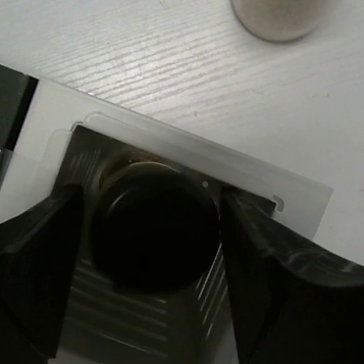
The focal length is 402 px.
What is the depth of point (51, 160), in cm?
13.5
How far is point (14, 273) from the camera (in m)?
0.083
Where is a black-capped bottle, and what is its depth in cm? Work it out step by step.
Position in the image: (152, 231)
Edge pixels: (144, 293), (166, 164)
Size in the image = sqrt((166 - 144)^2 + (293 - 164)^2) = 131 px
True size: about 4.1 cm
Distance = focal length * true size / size in the image = 402 * 4.1 / 131 = 12.6 cm
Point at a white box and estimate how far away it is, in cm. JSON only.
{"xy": [295, 196], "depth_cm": 13.5}
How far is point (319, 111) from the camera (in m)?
0.264
